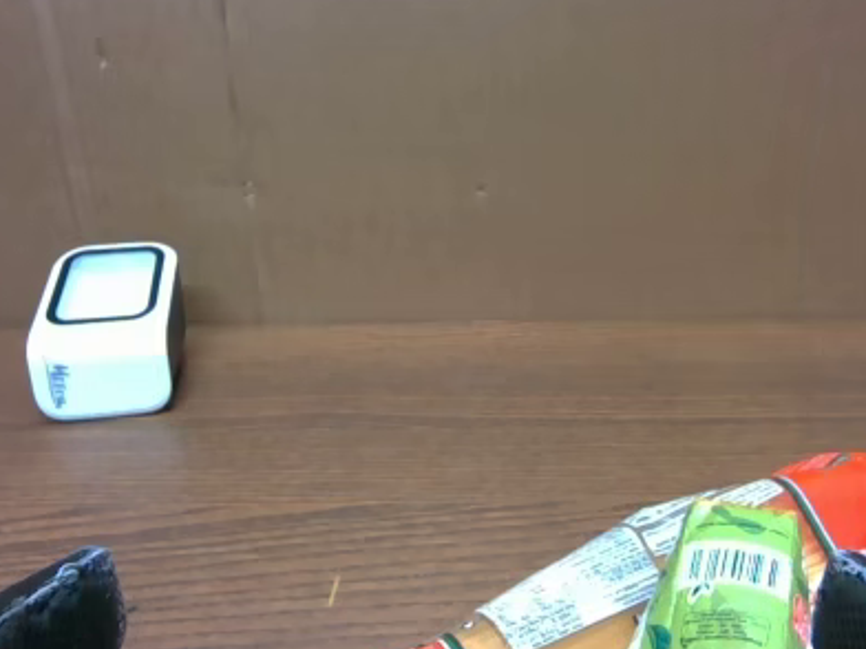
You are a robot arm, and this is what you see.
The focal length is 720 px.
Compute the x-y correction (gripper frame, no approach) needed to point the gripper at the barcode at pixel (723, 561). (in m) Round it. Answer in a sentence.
The sideways and vertical offset from the gripper's axis to the barcode at pixel (723, 561) is 0.09 m right and 0.10 m down.
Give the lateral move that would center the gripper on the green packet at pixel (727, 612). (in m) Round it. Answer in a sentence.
With respect to the gripper tips, the lateral displacement of the green packet at pixel (727, 612) is 0.08 m right.
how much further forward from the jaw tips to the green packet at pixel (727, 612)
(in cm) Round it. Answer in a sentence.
Measured along the approach axis, the fingertips are short of the green packet at pixel (727, 612) by 9 cm.
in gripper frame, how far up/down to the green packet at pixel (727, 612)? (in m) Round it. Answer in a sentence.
The up/down offset of the green packet at pixel (727, 612) from the tool axis, in the tool frame, is 0.10 m down.
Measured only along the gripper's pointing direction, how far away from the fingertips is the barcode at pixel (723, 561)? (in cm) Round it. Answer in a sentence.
For the fingertips to be even with the barcode at pixel (723, 561), the arm must advance 11 cm.
